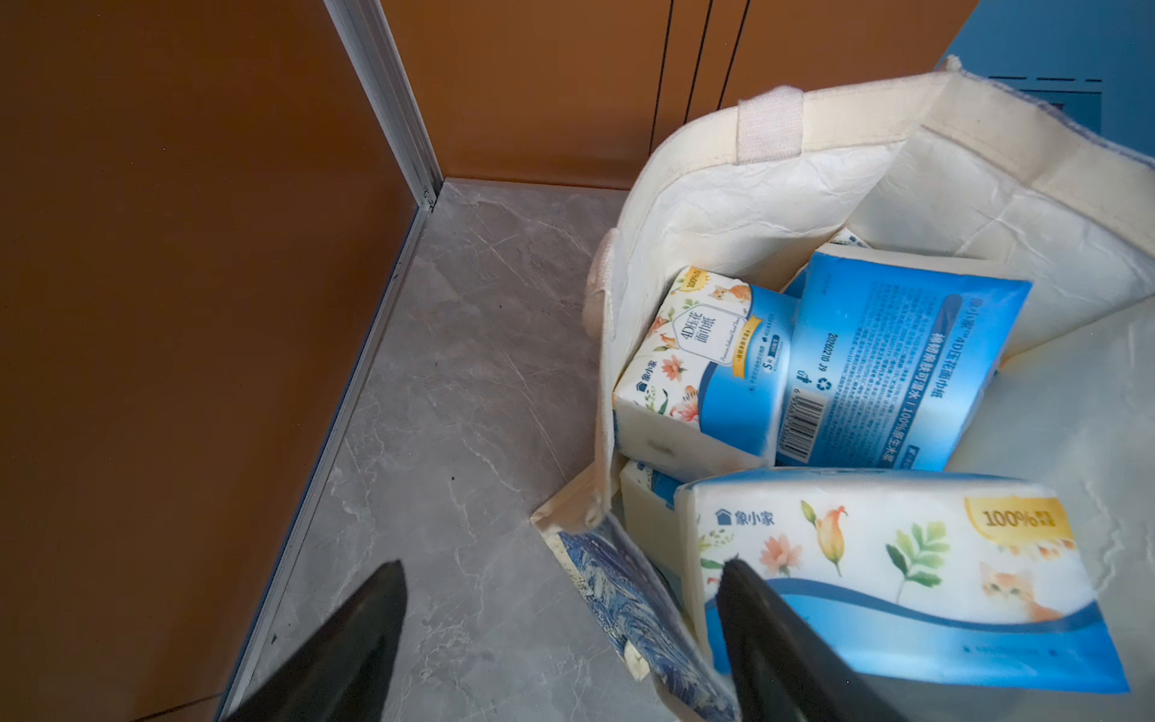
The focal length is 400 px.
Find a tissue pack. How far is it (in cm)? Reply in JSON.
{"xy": [928, 570], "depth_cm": 14.9}
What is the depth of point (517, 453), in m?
0.431
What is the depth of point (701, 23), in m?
0.419
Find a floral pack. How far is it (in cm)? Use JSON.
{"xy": [699, 389], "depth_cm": 23.5}
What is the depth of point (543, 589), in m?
0.375
